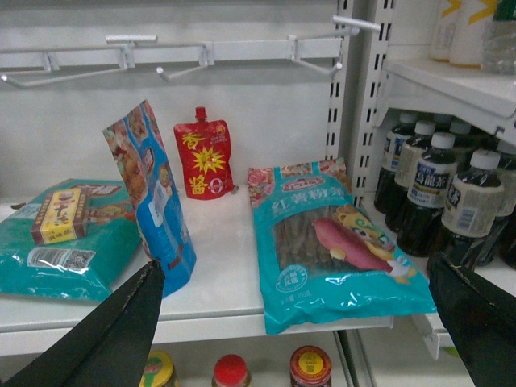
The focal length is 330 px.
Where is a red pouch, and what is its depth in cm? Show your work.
Position in the image: (203, 153)
Opposite edges: (196, 107), (214, 198)
Size in the image = √((214 − 196)² + (198 − 107)²) = 93 px
Actual size ≈ 17.6 cm
Distance = focal length × actual size / size in the image = 330 × 17.6 / 93 = 62.5 cm
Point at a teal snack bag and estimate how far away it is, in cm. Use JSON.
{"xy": [330, 242], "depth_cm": 43.3}
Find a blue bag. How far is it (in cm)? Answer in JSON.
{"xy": [152, 197], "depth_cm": 36.0}
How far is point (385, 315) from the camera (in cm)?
36.5
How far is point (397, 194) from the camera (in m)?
0.60
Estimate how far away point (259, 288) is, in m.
0.42
